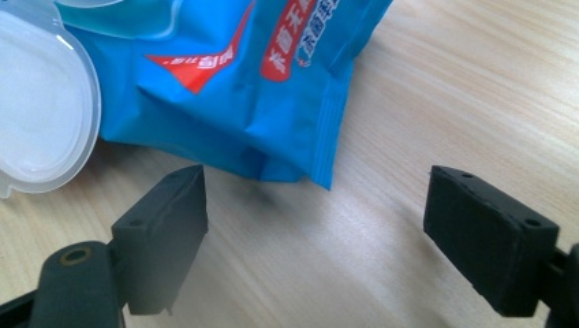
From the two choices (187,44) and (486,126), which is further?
(486,126)

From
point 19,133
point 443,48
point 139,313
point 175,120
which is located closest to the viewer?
point 139,313

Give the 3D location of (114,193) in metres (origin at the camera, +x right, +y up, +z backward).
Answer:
(-0.075, -0.013, -0.126)

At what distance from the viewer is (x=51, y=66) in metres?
0.108

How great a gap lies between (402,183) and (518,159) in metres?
0.050

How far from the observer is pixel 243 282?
0.106 m

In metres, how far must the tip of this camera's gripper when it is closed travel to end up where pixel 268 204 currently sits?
0.021

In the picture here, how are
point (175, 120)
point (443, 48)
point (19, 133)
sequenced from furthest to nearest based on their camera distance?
1. point (443, 48)
2. point (19, 133)
3. point (175, 120)

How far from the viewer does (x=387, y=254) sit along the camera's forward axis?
0.107 meters

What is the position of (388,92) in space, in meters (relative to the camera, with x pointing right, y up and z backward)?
(0.047, 0.034, -0.141)

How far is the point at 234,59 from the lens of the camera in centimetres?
8.2

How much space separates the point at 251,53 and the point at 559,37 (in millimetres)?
167

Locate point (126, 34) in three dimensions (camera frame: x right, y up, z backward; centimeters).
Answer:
(-6.0, 4.7, -10.8)

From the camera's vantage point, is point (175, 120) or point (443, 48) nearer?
point (175, 120)

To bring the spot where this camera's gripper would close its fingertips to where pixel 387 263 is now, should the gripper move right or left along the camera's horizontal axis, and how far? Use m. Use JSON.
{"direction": "right", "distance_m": 0.026}

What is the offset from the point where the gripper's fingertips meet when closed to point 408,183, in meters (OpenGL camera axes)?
(0.039, -0.002, -0.007)

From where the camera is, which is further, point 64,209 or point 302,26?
point 64,209

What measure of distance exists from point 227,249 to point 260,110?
0.056m

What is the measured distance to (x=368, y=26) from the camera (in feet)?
0.401

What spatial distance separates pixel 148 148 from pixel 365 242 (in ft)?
0.337

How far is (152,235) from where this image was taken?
0.204 feet

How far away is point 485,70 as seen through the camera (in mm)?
144

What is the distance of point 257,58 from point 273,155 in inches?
1.12

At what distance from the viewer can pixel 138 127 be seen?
0.094 m

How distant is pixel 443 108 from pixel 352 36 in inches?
2.18

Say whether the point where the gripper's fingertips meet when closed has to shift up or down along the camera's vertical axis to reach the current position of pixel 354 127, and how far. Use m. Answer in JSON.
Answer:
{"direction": "up", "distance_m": 0.023}

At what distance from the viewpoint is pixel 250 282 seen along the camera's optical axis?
0.106 metres
